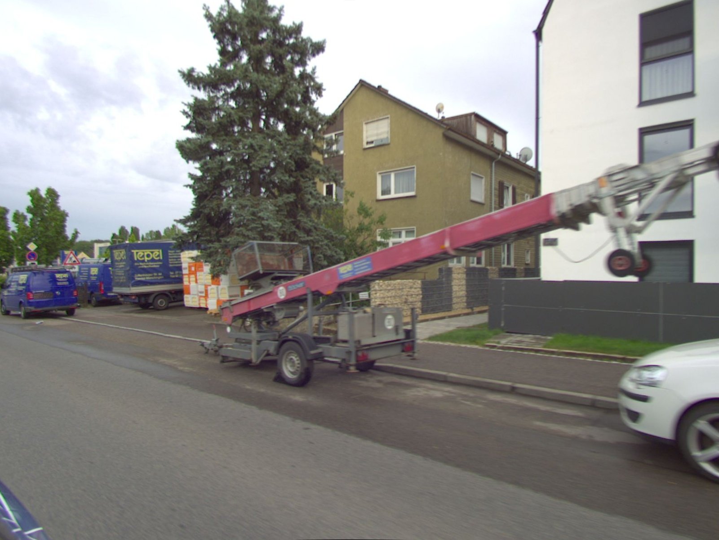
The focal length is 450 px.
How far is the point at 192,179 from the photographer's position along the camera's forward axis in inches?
531

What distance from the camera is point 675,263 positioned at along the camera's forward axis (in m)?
11.1

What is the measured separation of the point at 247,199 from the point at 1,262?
131 feet

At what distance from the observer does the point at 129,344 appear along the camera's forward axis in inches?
444

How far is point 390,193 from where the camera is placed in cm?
2203

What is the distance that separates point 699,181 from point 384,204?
13253 mm

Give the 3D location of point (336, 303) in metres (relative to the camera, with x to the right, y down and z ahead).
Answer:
(-0.36, 0.52, 7.04)

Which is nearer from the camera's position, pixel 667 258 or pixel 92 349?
pixel 92 349

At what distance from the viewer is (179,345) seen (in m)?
11.0

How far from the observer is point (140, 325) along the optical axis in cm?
1577

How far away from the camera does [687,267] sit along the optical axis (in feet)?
35.8

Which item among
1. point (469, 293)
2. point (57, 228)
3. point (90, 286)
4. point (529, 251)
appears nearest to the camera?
point (469, 293)

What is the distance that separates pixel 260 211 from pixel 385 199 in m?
9.55

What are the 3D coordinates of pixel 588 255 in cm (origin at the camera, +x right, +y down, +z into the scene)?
(611, -37, 1202)

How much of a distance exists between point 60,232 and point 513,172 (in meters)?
37.6

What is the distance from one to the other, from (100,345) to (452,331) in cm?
863

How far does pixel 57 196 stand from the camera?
40313 millimetres

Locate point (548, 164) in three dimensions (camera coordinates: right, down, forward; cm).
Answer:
(534, -289, 1273)

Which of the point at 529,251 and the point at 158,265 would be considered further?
the point at 529,251

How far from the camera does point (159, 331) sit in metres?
13.7

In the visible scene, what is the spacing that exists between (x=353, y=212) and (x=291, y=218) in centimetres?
794

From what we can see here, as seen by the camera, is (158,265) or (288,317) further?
(158,265)

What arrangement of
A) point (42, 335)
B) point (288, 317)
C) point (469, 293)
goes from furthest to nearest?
point (469, 293) > point (42, 335) > point (288, 317)
